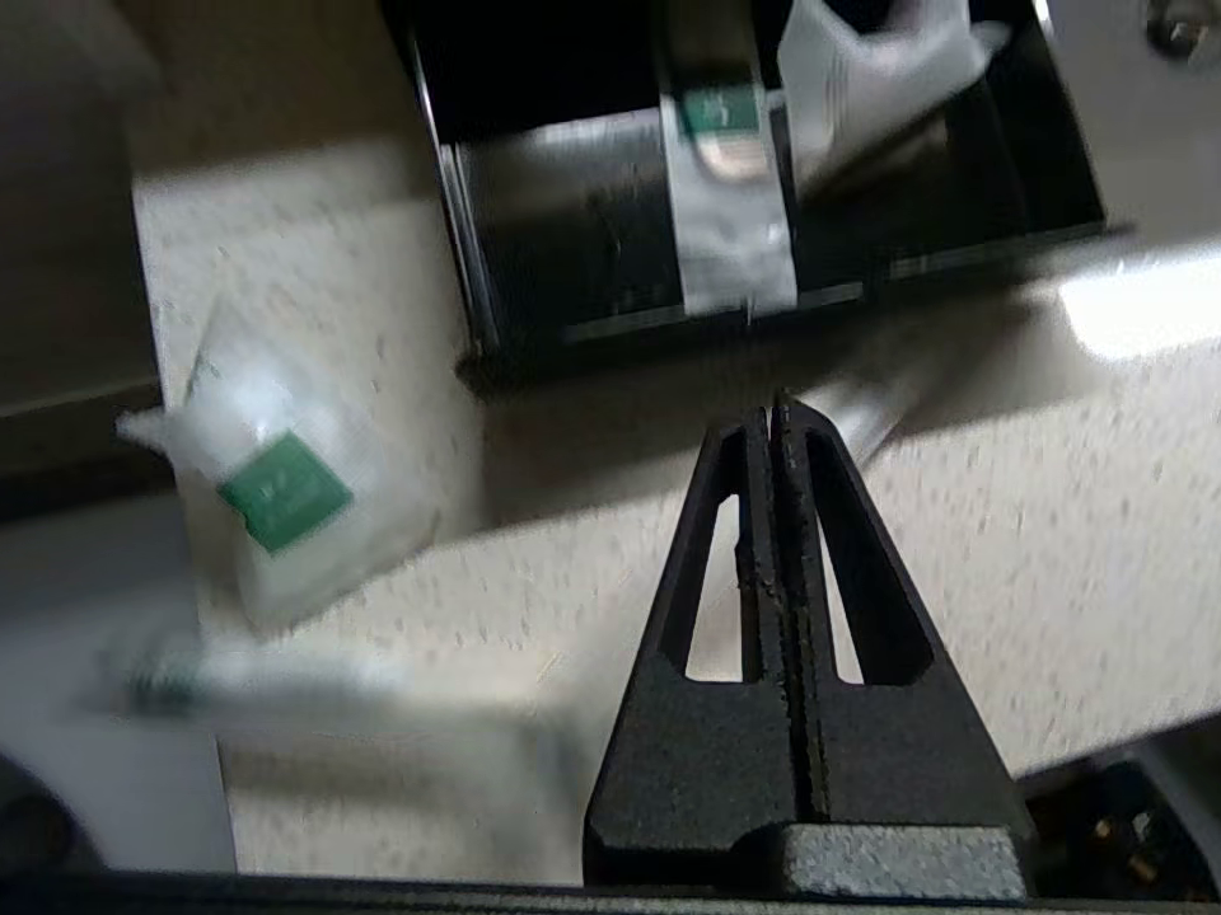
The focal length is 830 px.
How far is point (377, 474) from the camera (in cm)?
26.2
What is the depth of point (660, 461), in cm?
28.6
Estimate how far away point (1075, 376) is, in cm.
30.5
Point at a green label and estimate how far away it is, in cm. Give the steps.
Position in the image: (282, 494)
Endpoints: (245, 528), (322, 461)
Span in pixels = sqrt((322 - 245)^2 + (528 - 461)^2) = 102 px
Real span ≈ 2.8 cm
Depth = focal length * real span / span in pixels = 830 * 2.8 / 102 = 22.8 cm
